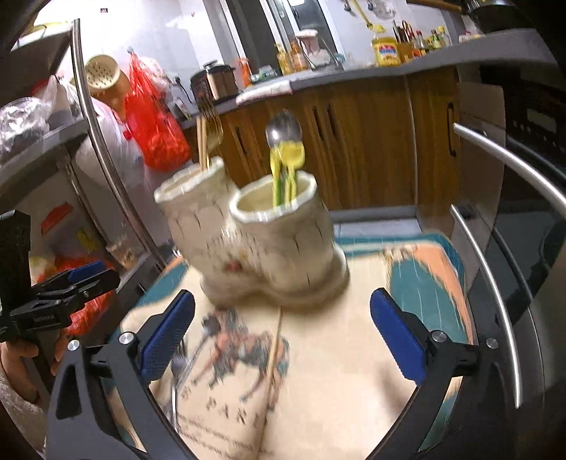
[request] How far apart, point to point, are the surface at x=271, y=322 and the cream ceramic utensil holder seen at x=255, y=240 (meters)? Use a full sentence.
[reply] A straight line from the surface at x=271, y=322 to the cream ceramic utensil holder seen at x=255, y=240 would be 0.096m long.
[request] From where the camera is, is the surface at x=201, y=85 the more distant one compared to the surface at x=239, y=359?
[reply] Yes.
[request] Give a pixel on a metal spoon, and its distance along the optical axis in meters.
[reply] x=283, y=129, 0.204m
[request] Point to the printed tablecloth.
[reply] x=336, y=372
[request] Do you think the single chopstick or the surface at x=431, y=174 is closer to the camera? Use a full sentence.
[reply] Of the single chopstick and the surface at x=431, y=174, the one in front from the camera's view is the single chopstick.
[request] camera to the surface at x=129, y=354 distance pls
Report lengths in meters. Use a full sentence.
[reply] Relative to the camera, the surface at x=129, y=354 sits at a depth of 0.052m.
